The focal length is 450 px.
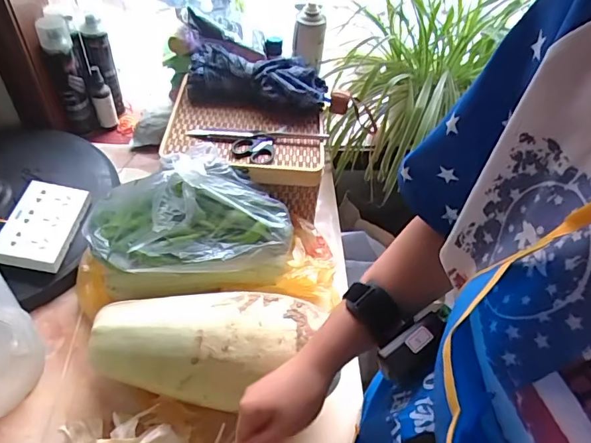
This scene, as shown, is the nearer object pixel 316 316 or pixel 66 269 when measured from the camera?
pixel 316 316

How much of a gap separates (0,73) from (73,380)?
1.915 feet

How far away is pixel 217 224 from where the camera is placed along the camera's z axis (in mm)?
617

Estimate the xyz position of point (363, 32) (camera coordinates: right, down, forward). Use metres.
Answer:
(0.130, -0.365, 0.882)

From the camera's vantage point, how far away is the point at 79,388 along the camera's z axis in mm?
575

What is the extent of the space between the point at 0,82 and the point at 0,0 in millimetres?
147

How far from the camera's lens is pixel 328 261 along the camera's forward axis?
677 millimetres

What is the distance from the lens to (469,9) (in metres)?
0.816

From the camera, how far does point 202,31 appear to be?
0.814m

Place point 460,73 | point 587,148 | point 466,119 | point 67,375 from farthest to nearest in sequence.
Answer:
point 460,73 → point 67,375 → point 466,119 → point 587,148

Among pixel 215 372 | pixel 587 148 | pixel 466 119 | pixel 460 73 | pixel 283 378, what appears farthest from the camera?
pixel 460 73

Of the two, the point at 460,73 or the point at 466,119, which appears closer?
the point at 466,119

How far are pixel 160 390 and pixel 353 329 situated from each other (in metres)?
0.255

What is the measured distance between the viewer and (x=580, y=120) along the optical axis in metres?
0.239

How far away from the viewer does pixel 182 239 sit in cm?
60.5

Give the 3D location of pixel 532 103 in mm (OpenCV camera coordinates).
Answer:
(132, -66, 258)

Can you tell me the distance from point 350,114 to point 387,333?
1.574 feet

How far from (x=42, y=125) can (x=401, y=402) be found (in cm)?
83.7

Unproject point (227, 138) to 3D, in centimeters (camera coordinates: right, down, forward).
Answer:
(-10.3, -12.7, 68.9)

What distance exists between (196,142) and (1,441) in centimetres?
45.3

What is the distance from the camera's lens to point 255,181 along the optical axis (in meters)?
0.659

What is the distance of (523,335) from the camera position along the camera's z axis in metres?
0.240

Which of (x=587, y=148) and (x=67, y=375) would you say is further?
(x=67, y=375)
